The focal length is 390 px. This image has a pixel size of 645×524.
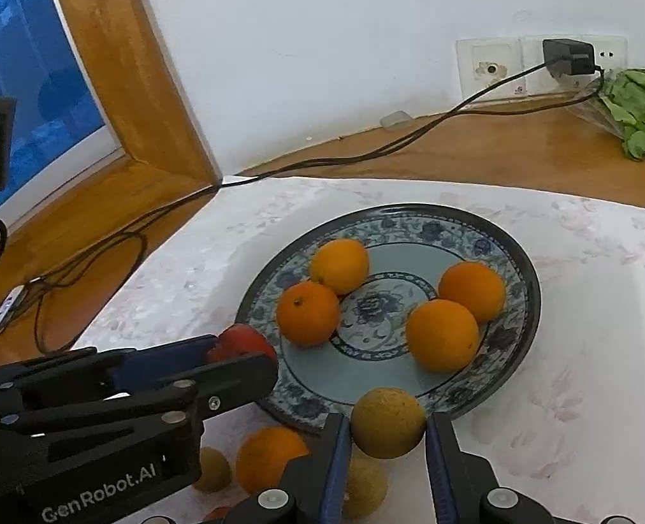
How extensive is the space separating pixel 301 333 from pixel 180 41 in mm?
392

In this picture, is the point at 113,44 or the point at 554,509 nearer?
the point at 554,509

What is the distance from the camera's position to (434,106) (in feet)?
1.53

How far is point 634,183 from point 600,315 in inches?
7.09

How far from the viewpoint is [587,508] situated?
0.11 meters

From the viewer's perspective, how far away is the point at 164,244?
0.41m

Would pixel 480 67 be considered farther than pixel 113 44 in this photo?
Yes

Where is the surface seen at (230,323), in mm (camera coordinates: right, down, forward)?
(-65, 41, 267)

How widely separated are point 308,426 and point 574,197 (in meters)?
0.26

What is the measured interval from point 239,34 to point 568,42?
388 mm

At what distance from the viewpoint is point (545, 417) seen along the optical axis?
5.77 inches

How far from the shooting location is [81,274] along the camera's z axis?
45.9cm

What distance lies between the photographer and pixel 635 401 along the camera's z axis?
13.2 cm

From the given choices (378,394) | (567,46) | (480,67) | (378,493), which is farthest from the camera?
(480,67)

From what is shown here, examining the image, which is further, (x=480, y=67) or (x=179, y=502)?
(x=480, y=67)

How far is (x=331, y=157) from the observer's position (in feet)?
1.47

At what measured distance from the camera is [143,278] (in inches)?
14.12

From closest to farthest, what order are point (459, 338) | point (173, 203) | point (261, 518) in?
point (261, 518) → point (459, 338) → point (173, 203)

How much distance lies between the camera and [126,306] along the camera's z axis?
33.4cm

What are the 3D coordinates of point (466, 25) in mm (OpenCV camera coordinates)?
(160, -301, 401)

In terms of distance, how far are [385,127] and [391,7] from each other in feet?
0.52

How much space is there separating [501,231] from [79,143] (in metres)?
0.62

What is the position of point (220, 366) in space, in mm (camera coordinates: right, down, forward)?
(-38, 37, 137)
